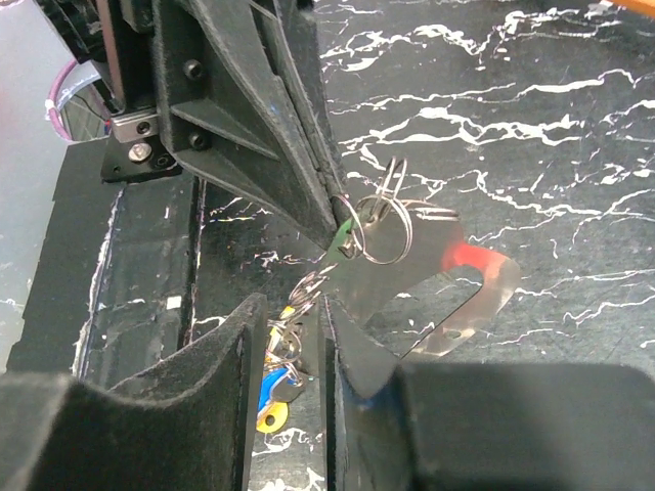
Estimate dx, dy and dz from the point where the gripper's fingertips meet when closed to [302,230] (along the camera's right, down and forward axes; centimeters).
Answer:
(0.4, -2.5, 1.4)

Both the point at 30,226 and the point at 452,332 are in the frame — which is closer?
the point at 452,332

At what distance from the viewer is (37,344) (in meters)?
0.289

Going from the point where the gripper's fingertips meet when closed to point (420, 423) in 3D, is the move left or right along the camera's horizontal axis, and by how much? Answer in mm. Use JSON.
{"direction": "right", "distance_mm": 20}

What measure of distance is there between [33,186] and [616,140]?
45.9cm

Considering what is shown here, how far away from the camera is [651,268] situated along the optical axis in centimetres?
26.3

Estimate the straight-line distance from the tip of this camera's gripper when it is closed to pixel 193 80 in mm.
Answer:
88

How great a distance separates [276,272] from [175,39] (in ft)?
0.562

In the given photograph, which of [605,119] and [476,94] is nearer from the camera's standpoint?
[605,119]

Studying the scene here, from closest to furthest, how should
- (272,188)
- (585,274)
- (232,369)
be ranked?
(232,369), (272,188), (585,274)

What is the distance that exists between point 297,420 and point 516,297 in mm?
146

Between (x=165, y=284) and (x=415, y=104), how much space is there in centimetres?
23.6

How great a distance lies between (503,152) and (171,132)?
9.48 inches

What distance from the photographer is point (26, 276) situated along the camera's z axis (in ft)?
1.052

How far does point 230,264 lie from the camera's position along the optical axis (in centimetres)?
30.3

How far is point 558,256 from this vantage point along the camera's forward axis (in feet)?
0.900

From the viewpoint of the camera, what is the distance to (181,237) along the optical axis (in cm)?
32.4

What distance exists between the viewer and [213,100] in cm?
16.4

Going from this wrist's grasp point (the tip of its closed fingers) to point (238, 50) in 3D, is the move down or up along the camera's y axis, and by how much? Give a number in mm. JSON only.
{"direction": "up", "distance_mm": 79}

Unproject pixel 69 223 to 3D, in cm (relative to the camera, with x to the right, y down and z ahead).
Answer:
(-20.5, -1.7, 34.3)

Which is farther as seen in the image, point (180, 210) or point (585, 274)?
point (180, 210)

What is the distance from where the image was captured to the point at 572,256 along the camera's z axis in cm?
27.3

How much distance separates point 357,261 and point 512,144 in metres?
0.215

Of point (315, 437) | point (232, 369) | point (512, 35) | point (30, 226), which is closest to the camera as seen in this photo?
point (232, 369)

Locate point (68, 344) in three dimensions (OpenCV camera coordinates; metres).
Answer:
(-0.172, 0.065, 0.286)

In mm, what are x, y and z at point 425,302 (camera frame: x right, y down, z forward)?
(59, 34, 270)

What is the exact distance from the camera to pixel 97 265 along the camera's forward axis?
0.317 meters
